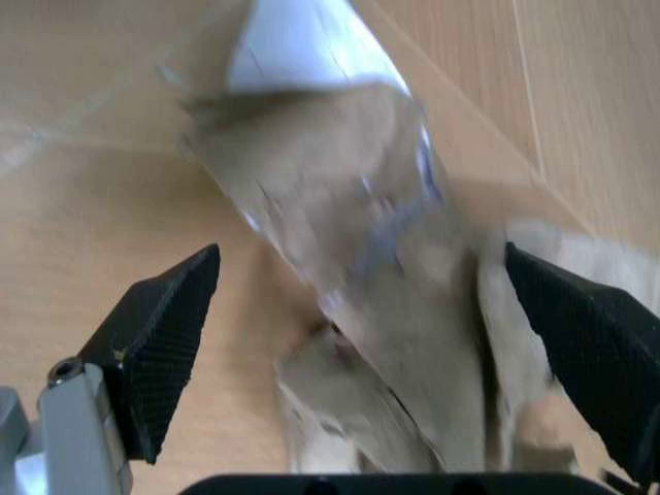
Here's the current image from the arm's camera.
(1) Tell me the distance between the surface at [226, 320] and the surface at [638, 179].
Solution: 0.243 meters
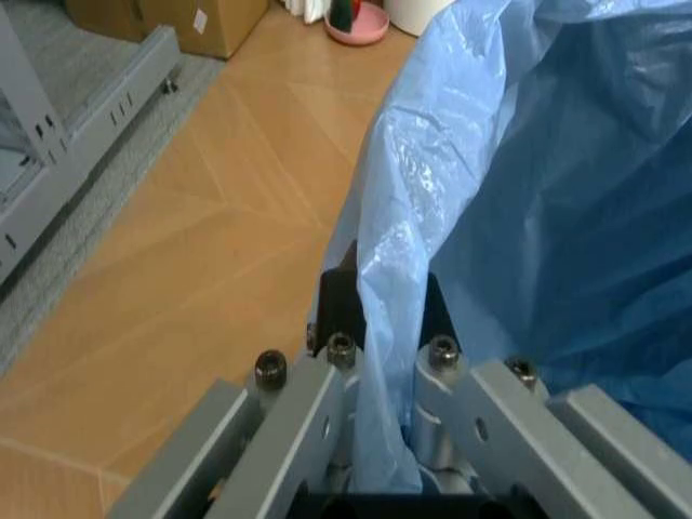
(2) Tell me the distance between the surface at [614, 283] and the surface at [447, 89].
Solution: 0.156 meters
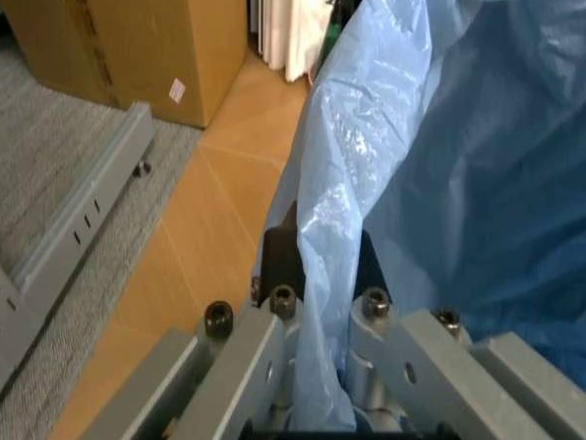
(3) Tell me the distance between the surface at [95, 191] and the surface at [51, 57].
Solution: 0.444 meters
